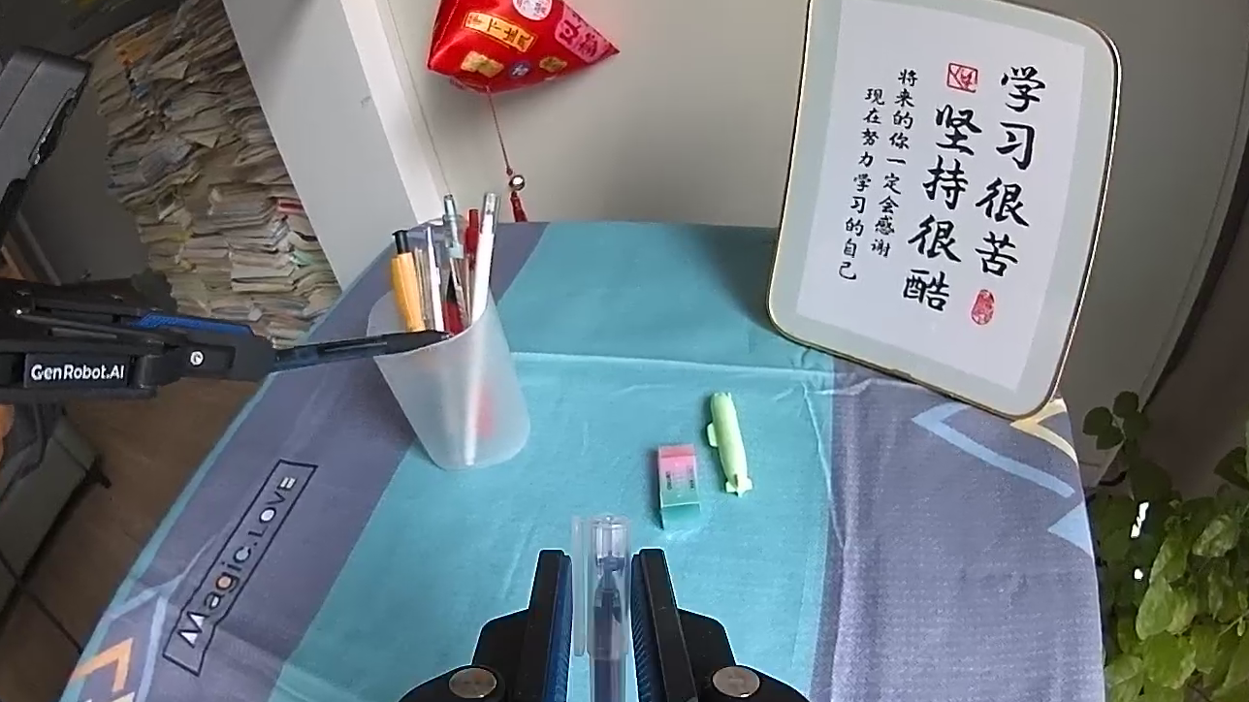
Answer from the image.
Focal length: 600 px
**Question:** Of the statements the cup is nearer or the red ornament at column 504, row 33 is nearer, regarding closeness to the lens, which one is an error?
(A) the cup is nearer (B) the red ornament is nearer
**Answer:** (B) the red ornament is nearer

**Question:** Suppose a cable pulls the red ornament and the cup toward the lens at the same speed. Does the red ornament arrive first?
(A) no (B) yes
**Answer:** (A) no

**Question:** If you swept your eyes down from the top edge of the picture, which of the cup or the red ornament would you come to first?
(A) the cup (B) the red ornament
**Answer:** (B) the red ornament

